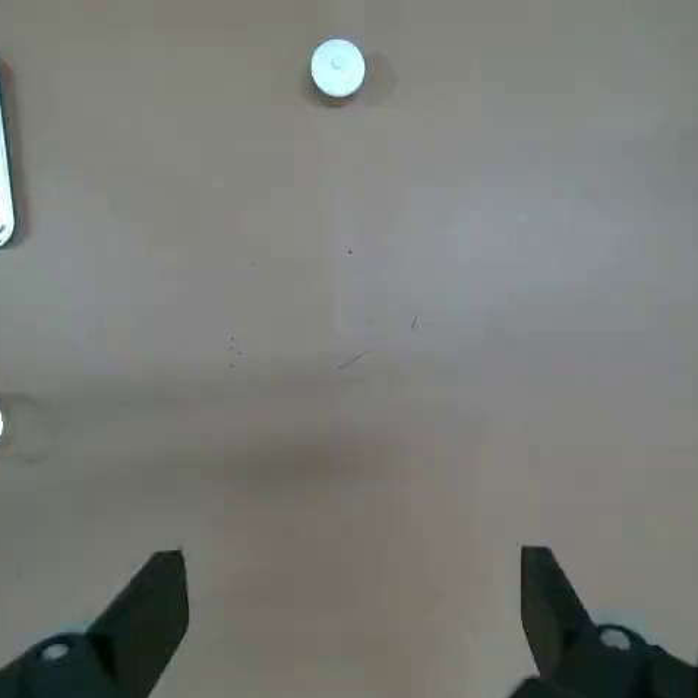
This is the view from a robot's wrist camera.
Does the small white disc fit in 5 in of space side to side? Yep.
